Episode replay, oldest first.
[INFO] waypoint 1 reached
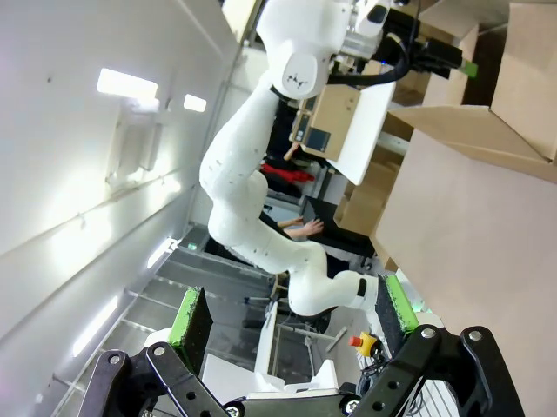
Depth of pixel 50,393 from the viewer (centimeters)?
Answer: roughly 219 centimetres
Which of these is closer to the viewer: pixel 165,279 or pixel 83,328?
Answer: pixel 83,328
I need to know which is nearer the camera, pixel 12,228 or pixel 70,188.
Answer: pixel 12,228
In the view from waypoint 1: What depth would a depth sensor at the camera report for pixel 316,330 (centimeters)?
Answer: roughly 378 centimetres
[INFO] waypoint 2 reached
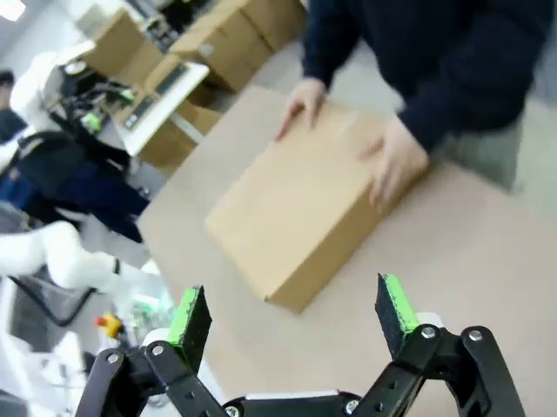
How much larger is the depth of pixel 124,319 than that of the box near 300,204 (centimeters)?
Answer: roughly 39 centimetres
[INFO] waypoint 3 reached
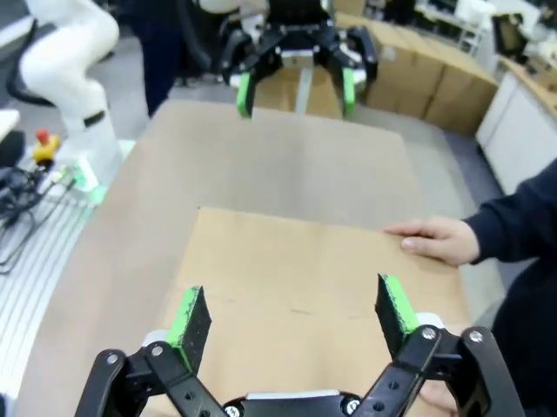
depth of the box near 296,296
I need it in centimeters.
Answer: roughly 32 centimetres
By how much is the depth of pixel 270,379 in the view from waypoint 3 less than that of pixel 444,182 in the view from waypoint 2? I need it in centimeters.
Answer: 25 centimetres
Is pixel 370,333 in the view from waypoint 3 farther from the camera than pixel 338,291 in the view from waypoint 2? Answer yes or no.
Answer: no
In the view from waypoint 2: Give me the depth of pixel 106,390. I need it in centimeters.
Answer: roughly 8 centimetres
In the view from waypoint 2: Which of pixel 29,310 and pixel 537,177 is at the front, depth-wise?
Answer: pixel 537,177
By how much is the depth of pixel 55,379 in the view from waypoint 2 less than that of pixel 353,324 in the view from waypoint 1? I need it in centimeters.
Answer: 207 centimetres
